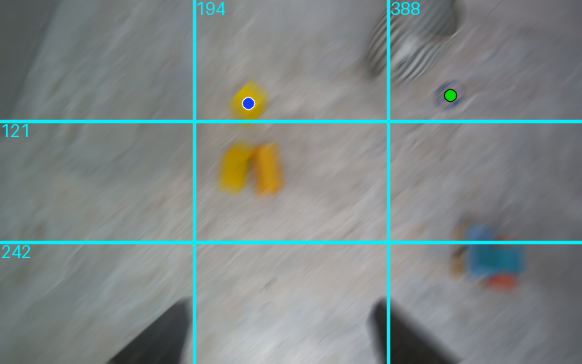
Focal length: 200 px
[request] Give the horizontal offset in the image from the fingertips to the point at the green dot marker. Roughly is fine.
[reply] Right: 28 cm.
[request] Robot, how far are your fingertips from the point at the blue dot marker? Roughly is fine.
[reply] Around 23 cm.
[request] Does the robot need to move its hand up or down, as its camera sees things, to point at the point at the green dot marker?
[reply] Up.
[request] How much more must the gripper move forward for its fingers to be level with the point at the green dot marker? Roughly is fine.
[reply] Around 30 cm.
